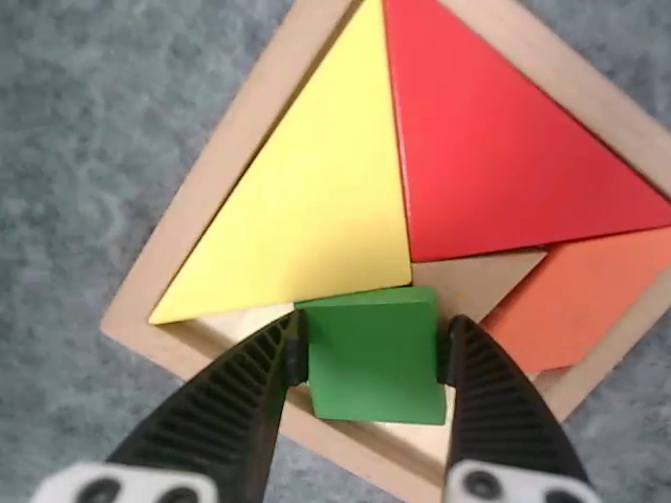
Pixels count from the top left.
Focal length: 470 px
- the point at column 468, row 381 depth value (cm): 10.0
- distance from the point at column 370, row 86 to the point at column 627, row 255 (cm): 7.6
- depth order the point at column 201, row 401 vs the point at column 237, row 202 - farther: point at column 237, row 202
